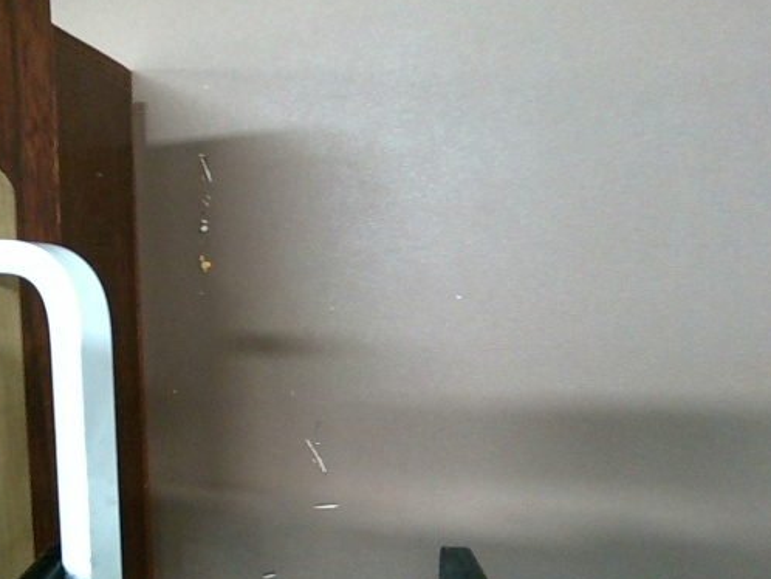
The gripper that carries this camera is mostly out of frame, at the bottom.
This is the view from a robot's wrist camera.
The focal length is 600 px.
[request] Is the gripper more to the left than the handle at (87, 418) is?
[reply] Nope
